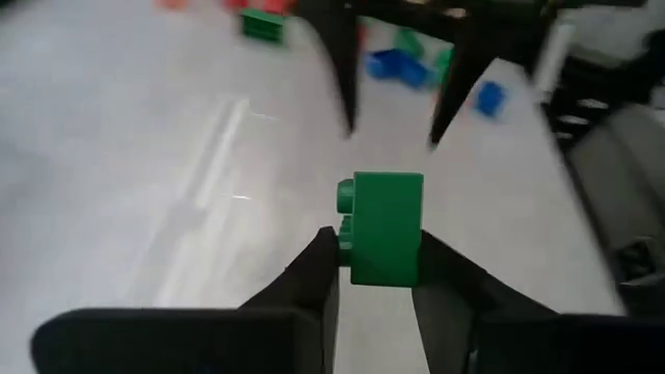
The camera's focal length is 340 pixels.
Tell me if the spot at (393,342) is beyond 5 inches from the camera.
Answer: yes
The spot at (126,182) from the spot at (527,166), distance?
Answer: about 18.3 inches
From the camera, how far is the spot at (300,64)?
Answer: about 18.0 inches
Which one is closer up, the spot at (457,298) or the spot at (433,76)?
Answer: the spot at (457,298)
